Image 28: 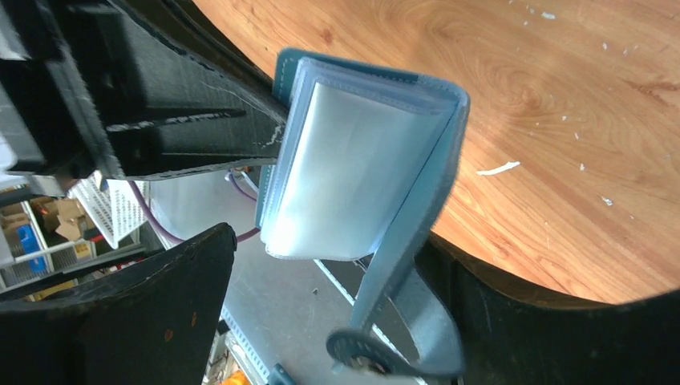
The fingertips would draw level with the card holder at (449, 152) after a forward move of 1 centimeter.
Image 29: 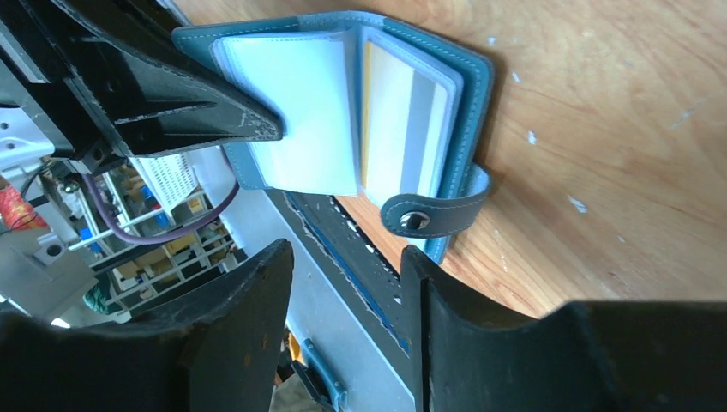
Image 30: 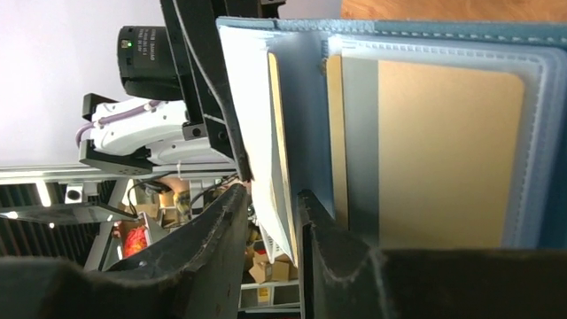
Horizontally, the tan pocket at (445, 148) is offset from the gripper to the right.
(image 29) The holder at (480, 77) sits 8 centimeters from the gripper's fingertips.
